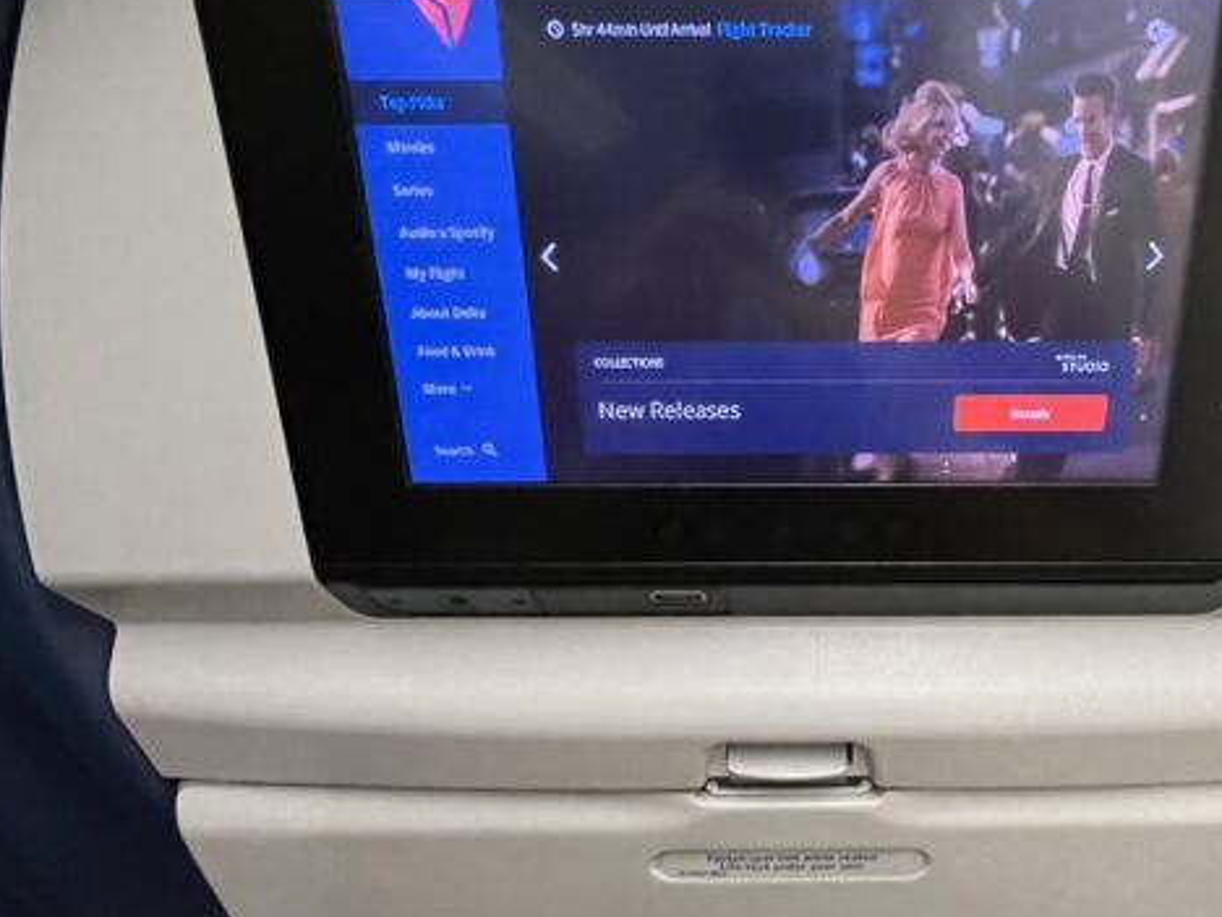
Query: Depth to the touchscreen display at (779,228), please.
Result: Its depth is about 43.5 centimeters.
